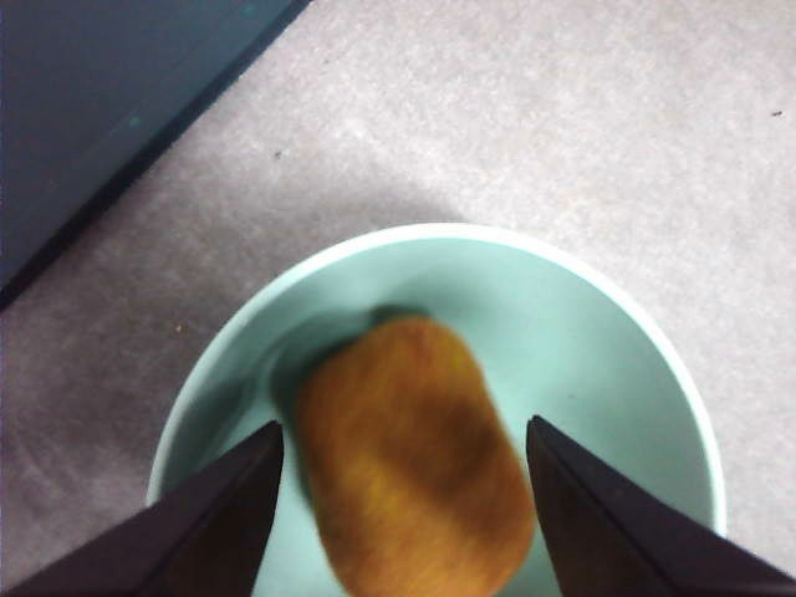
* **fingertips → the yellowish fruit at 411,462 (millimeters):** 7
